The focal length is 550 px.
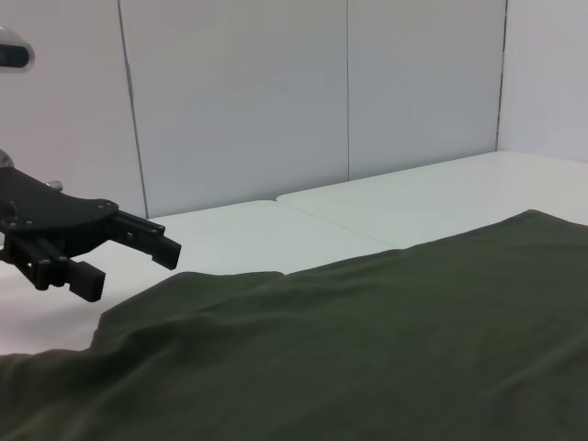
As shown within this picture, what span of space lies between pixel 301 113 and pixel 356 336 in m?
0.595

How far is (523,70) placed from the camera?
3.811 feet

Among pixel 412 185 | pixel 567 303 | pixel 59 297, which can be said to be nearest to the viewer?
pixel 567 303

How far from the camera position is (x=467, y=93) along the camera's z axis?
1178 millimetres

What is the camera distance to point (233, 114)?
91.7 cm

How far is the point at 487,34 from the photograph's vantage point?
3.814 ft

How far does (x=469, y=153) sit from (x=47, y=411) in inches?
41.16

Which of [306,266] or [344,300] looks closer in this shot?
[344,300]

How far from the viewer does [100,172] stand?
831mm

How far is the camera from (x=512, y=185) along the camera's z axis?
0.967m

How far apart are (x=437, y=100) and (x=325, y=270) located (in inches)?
25.93

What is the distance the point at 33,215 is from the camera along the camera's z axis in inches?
18.47

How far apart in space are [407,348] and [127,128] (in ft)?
1.879

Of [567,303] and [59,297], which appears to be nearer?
[567,303]

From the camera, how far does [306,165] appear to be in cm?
101.6

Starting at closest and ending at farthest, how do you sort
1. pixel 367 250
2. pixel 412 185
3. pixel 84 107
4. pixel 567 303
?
1. pixel 567 303
2. pixel 367 250
3. pixel 84 107
4. pixel 412 185

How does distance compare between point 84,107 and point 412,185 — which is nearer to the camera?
point 84,107

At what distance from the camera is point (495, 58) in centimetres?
119.1

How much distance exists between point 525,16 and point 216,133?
27.02 inches

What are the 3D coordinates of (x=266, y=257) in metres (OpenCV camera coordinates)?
(-0.039, 0.043, 0.678)

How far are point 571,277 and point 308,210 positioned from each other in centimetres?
40.9

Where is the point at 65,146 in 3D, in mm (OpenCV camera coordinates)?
(-332, -109, 799)

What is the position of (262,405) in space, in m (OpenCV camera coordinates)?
(-0.025, 0.124, 0.380)
